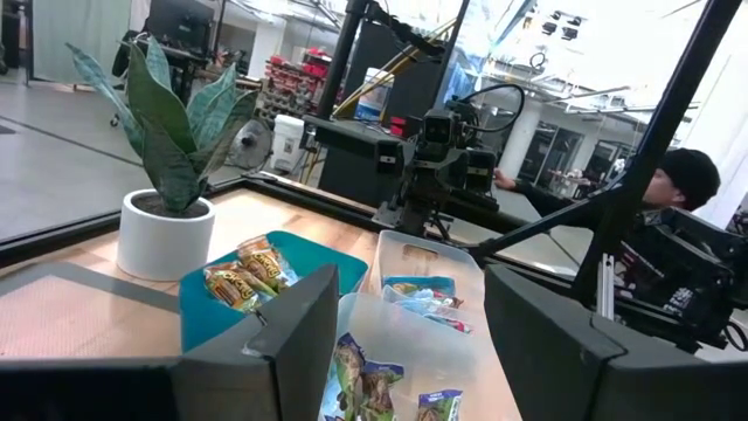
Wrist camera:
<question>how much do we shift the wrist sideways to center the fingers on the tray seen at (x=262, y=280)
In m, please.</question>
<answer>left by 0.130 meters</answer>
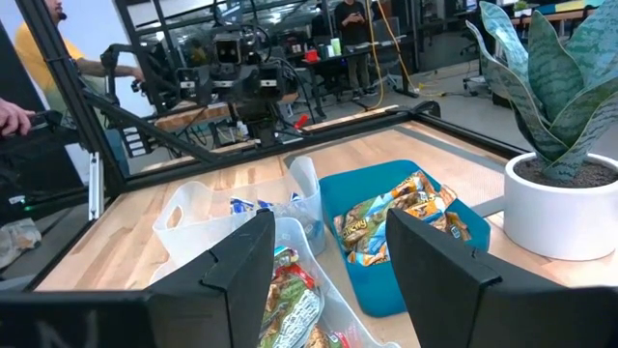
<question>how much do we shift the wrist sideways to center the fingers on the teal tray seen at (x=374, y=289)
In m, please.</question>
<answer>right by 0.045 meters</answer>
